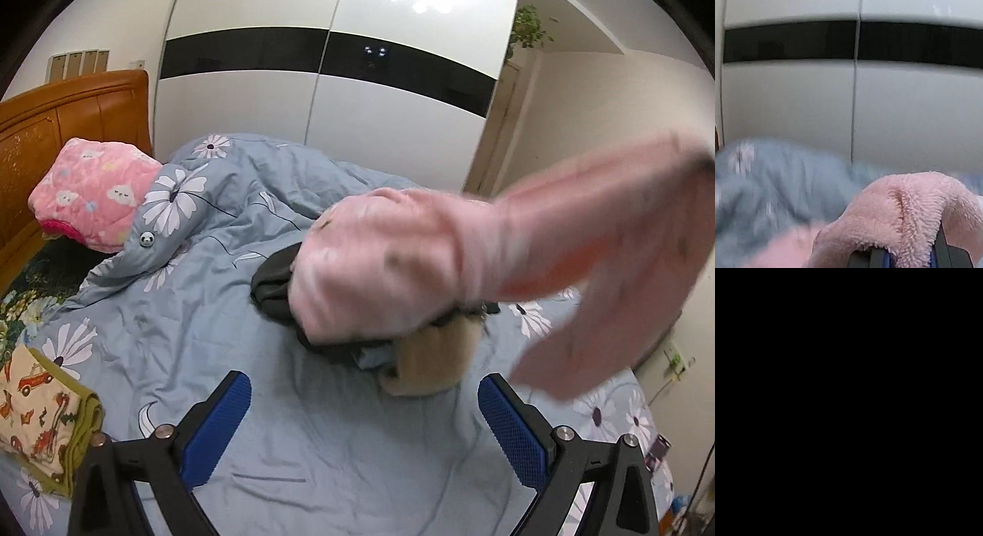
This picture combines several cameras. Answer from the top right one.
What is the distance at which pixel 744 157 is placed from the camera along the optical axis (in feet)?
3.33

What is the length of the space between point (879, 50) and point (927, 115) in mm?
471

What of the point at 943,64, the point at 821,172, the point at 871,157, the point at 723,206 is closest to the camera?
the point at 723,206

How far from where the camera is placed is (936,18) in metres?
1.46

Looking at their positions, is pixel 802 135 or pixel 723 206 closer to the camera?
pixel 723 206

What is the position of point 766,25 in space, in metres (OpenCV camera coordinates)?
(-0.573, -0.716, 1.743)

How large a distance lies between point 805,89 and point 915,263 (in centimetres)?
174.6

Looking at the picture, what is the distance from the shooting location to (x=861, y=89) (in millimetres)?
1672

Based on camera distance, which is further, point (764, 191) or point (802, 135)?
point (802, 135)

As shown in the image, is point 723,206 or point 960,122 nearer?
point 723,206

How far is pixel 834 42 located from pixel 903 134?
2.286ft

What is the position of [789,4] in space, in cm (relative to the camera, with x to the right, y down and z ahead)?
(-41.9, -83.7, 168.0)

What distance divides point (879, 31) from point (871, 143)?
67.4cm

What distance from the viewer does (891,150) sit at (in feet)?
5.62

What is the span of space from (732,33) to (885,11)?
1.09 metres

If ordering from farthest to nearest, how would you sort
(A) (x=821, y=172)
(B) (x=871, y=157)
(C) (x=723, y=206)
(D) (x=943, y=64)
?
(B) (x=871, y=157)
(D) (x=943, y=64)
(A) (x=821, y=172)
(C) (x=723, y=206)

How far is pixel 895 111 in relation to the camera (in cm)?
164.3

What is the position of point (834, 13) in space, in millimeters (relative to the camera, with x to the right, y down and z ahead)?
(-110, -729, 1618)

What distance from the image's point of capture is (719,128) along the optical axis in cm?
202.3

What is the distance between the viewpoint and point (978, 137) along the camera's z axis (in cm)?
153.7

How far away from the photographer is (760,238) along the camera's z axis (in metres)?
0.76

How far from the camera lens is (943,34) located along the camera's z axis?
4.809 feet

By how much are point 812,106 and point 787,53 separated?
0.39 m
